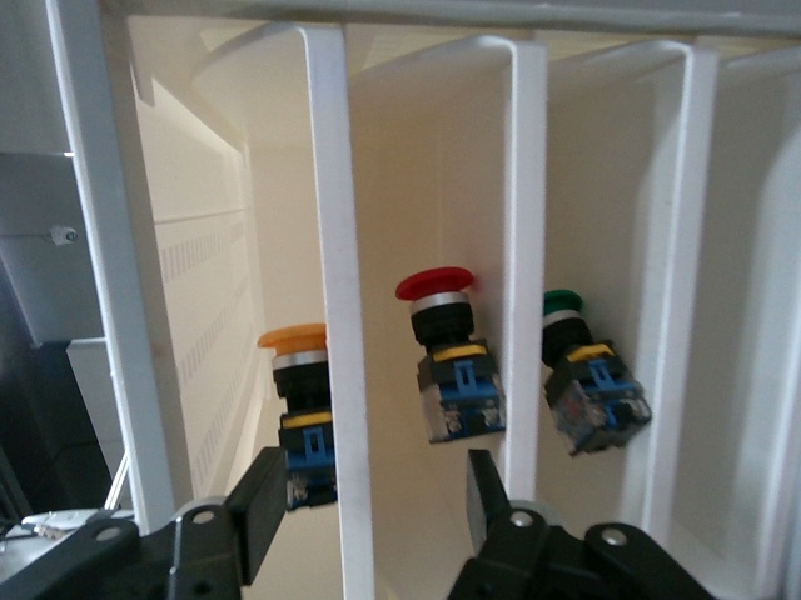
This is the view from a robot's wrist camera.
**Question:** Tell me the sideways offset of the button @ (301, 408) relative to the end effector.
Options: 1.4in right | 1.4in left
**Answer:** 1.4in left

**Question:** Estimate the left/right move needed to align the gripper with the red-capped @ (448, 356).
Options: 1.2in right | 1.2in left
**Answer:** 1.2in right

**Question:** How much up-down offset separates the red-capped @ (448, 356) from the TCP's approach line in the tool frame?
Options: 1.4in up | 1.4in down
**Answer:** 1.4in up

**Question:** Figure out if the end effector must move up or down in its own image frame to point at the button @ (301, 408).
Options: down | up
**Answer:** up

